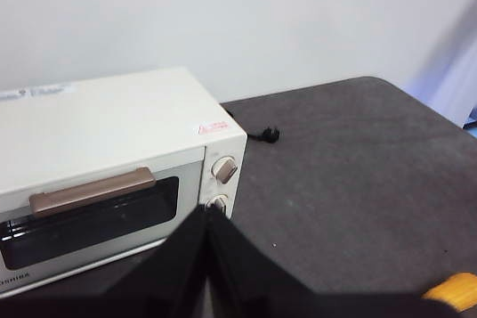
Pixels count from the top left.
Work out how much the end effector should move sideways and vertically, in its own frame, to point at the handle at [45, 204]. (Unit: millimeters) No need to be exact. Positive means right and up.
[-170, -145]
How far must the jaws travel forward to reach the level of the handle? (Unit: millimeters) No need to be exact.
268
